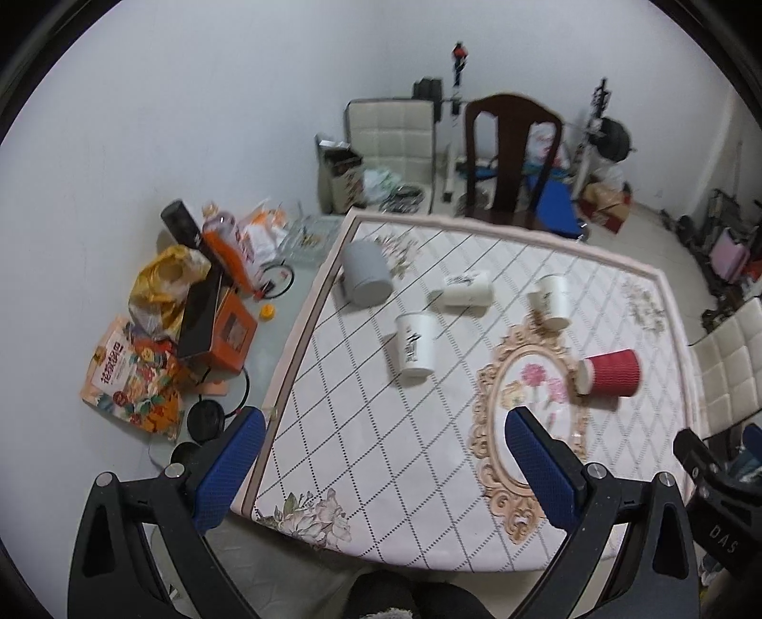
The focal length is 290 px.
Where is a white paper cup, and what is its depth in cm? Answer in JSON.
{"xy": [416, 344], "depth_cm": 43.8}
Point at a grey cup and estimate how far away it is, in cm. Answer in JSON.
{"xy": [365, 279], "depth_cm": 50.3}
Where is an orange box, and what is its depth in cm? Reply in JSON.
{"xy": [234, 329], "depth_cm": 47.9}
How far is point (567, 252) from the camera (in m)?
0.593
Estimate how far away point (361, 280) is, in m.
0.505
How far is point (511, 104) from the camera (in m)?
0.815
